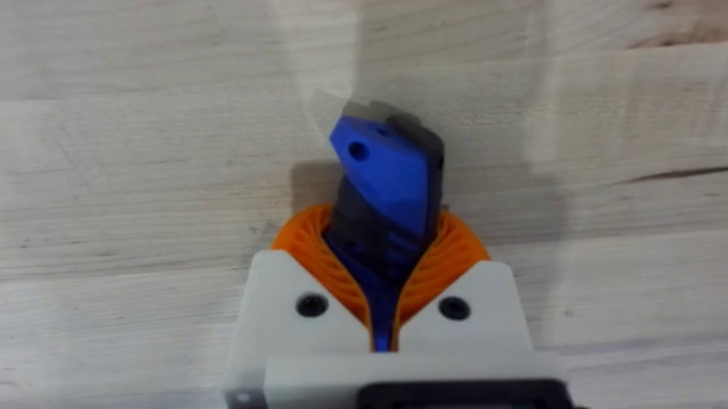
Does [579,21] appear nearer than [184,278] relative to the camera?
Yes

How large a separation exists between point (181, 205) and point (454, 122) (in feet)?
0.325

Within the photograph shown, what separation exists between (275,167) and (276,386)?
75mm

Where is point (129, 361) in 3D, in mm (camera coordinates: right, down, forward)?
(-109, 74, 188)

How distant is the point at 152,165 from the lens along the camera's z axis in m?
0.140

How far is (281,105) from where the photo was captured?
131 mm

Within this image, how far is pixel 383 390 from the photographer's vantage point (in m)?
0.088

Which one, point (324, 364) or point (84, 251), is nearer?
point (324, 364)

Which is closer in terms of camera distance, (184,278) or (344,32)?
(344,32)

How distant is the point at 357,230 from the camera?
0.474 feet

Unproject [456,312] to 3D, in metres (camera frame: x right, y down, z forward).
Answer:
(0.024, 0.031, 0.114)

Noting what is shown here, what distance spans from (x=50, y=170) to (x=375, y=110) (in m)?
0.111

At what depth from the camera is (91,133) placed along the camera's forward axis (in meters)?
0.133

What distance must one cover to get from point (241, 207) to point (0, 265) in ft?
0.316

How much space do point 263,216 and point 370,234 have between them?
0.040 m

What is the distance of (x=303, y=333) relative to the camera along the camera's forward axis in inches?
4.13

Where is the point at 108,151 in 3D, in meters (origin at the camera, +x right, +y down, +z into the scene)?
(-0.085, -0.015, 0.137)

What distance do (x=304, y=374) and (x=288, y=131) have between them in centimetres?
7.6

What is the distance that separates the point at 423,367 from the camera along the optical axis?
92mm

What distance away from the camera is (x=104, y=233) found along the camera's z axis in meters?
0.152

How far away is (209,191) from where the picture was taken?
14.5 cm
